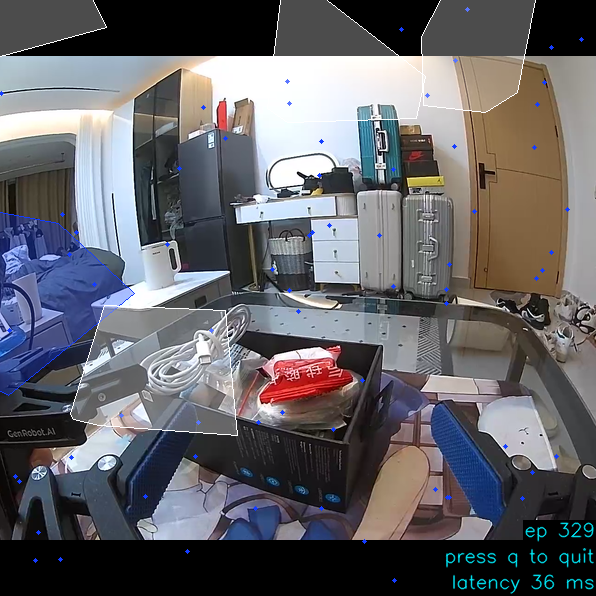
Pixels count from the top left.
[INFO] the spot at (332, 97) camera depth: 7 feet
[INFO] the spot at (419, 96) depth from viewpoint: 6 feet
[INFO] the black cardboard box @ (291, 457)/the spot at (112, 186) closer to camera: the black cardboard box @ (291, 457)
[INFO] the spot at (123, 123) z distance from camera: 8 feet
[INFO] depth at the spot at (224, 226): 7 feet
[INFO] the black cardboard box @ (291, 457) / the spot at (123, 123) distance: 12 feet
